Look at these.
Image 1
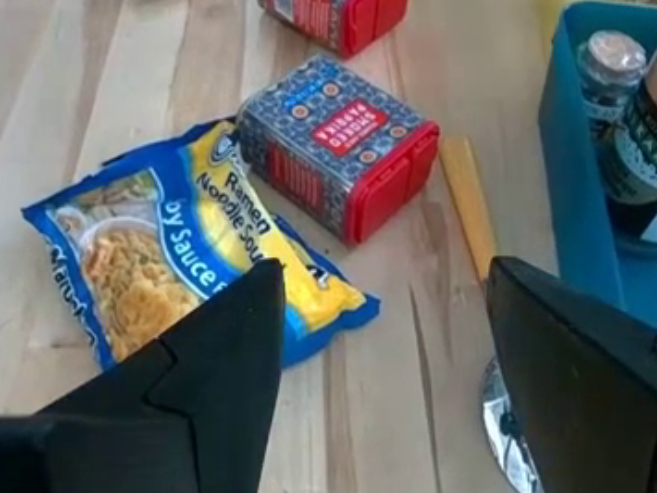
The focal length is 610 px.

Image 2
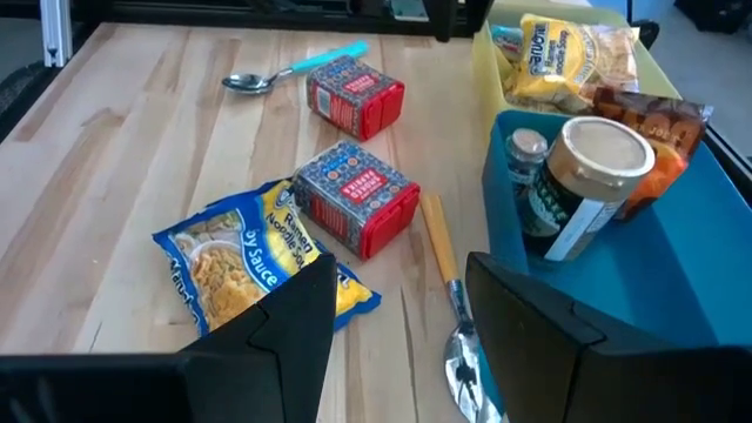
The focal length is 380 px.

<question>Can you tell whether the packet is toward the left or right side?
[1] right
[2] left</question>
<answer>[2] left</answer>
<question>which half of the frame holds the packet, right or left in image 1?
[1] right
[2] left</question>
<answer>[2] left</answer>
